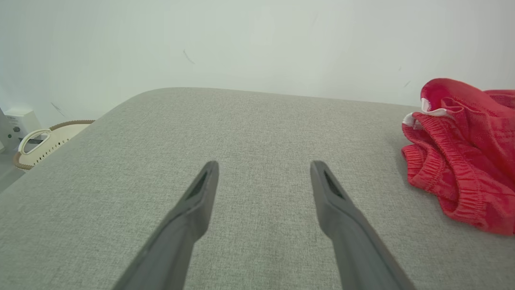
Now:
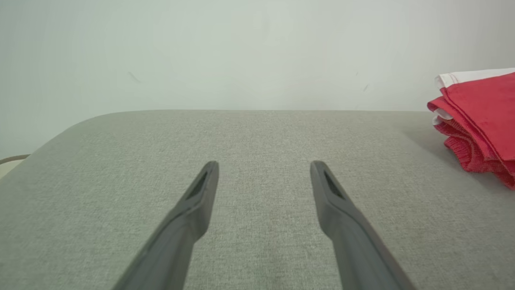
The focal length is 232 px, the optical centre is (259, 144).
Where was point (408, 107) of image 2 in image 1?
hidden
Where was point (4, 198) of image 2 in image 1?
[91, 145]
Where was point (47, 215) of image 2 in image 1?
[131, 159]
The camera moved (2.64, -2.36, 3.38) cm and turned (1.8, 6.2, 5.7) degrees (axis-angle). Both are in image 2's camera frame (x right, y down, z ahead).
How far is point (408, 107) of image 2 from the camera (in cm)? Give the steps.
Match in image 1: hidden, so can't triangulate
Depth by eye ~ 58.2 cm
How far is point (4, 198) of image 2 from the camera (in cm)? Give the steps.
Match in image 1: (91, 145)
Lens distortion: too large to triangulate
Depth by eye ~ 22.2 cm
